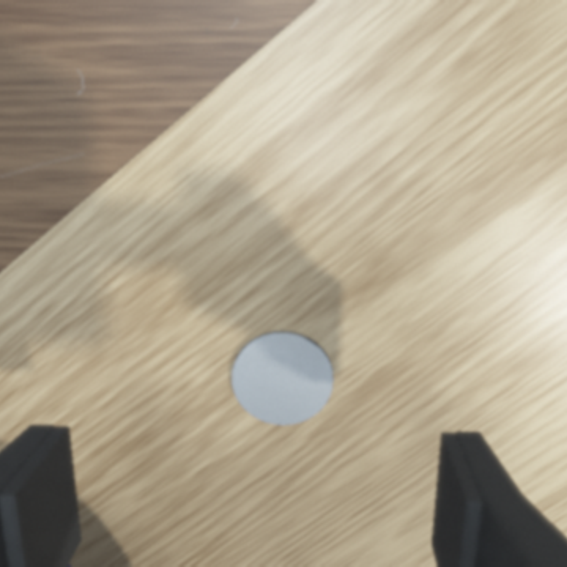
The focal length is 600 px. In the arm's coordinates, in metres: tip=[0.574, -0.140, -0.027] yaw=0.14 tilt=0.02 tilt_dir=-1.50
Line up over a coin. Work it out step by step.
Coin: pixel (282, 377)
Where the gripper would land: (274, 382)
Error right in the image ≈ 0.002 m
Error up in the image ≈ 0.001 m
Image right, in the arm's axes = (cos(yaw), sin(yaw)) = (cos(0.14), sin(0.14)) = (0.990, 0.140)
Image up, in the arm's axes = (-sin(yaw), cos(yaw)) = (-0.140, 0.990)
Move = error right × image right + error up × image up = 0.002 × (0.990, 0.140) + 0.001 × (-0.140, 0.990) = (0.002, 0.001) m
New position = tip + move = (0.574, -0.140) + (0.002, 0.001) = (0.576, -0.139) m
Length of the move = √(0.002² + 0.001²) = 0.002 m
Lined up before the move (within 0.02 m)? 0.002 < 0.02, so yes
